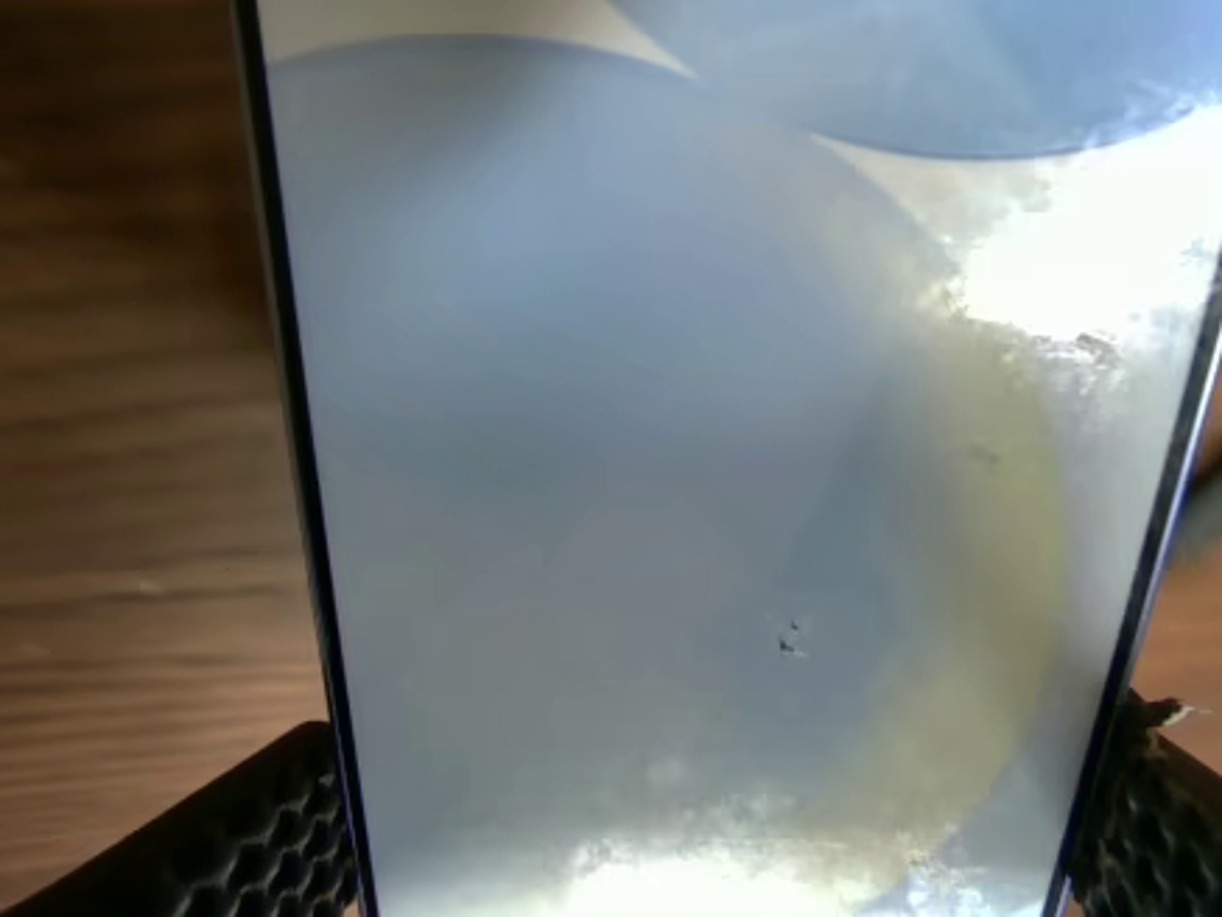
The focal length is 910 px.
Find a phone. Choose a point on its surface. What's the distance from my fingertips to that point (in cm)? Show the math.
Where the fingertips would meet: pixel (670, 770), depth: about 9.5 cm
Phone: pixel (762, 225), depth: about 6.4 cm
Forward = object depth - fingertip depth = 6.4 - 9.5 = -3.1 cm
Right of the fingertips: about 0.7 cm
Down from the fingertips: about -5.0 cm
Distance = sqrt(forward^2 + right^2 + down^2) = sqrt((-3.1)^2 + 0.7^2 + (-5.0)^2) = 5.9 cm
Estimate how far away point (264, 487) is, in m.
0.114
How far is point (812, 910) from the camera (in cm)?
9.2
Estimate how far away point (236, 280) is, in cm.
9.6
